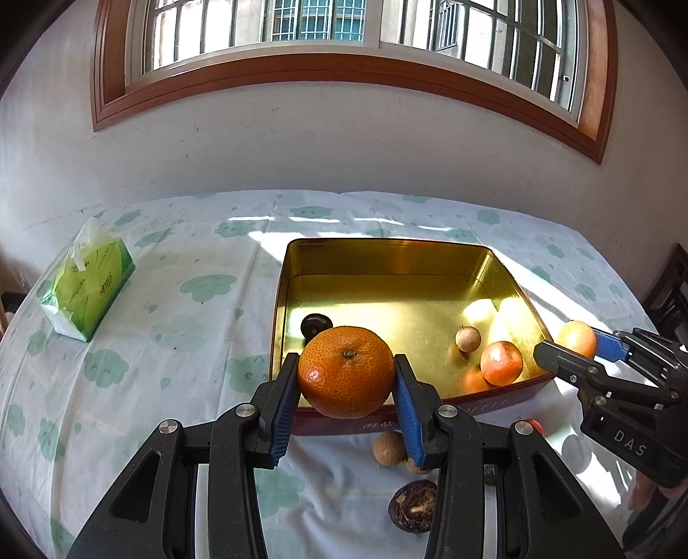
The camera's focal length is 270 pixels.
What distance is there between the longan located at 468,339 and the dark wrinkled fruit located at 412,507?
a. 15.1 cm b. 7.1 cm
a
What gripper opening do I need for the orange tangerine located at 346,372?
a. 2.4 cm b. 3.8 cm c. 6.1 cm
b
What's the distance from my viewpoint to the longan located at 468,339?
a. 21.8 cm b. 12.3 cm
a
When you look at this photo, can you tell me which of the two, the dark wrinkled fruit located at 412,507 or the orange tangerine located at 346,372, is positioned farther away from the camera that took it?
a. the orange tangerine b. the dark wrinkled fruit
b
